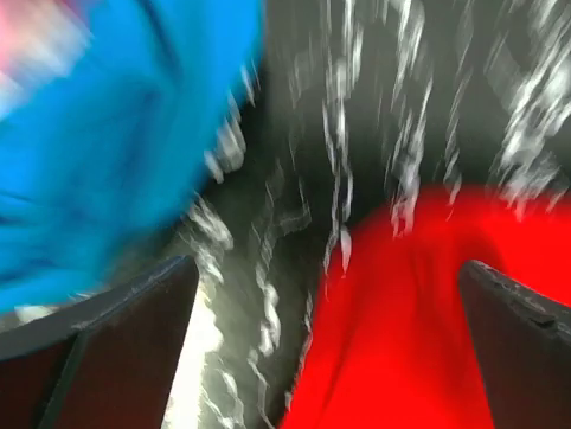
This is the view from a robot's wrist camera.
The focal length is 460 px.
Where does the red cloth at (387, 414) sit, left or right, with respect to the gripper? Answer: Right.
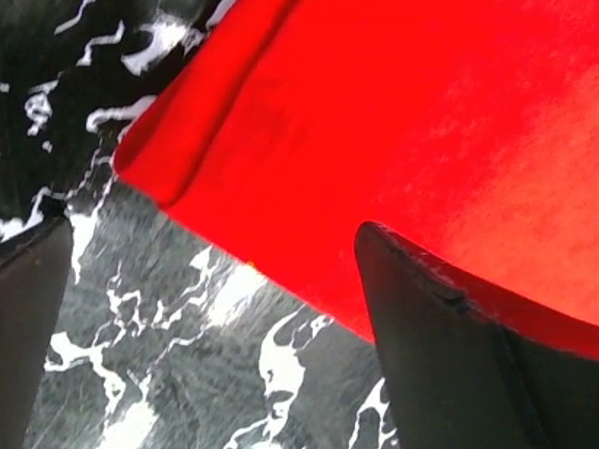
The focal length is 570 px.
Where does the red cloth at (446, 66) sit, left or right, with respect to the gripper? Answer: Right.
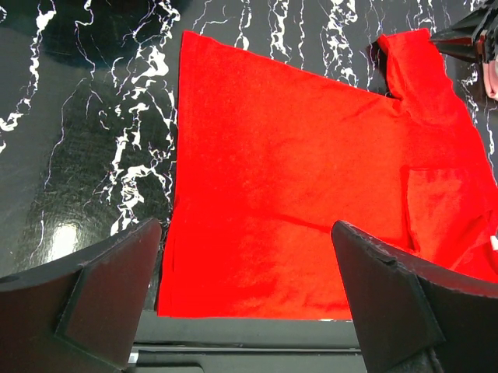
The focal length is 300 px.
Where does the red cloth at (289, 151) sit, left or right, with respect to the gripper? Answer: Right.
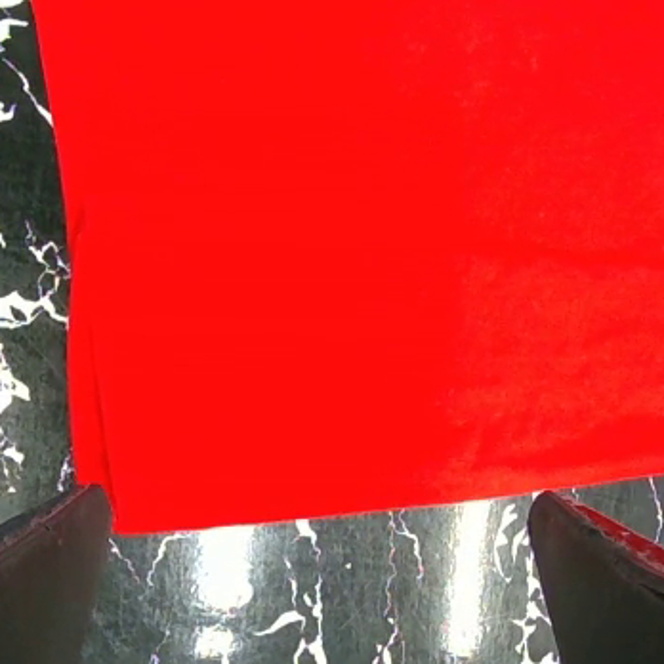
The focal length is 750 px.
Where does the red cloth at (437, 224) sit, left or right, with respect to the gripper? Answer: Right.
